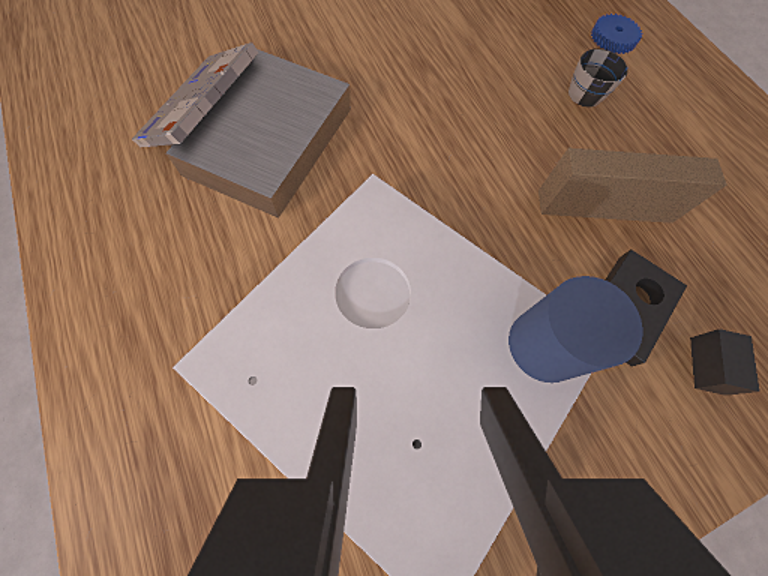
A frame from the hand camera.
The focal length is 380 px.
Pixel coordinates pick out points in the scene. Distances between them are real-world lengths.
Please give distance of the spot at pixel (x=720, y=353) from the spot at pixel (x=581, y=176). 16.2 cm
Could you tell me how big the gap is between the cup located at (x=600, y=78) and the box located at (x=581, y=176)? 10.4 cm
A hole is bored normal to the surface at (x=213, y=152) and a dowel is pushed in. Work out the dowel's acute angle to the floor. 90 degrees
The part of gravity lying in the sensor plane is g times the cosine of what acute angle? 68 degrees
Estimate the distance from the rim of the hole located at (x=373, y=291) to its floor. 0.7 cm
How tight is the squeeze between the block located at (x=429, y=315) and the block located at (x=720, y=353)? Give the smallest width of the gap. 8.5 cm
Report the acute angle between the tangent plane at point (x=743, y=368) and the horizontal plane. 0 degrees
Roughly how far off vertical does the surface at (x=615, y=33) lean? 90 degrees
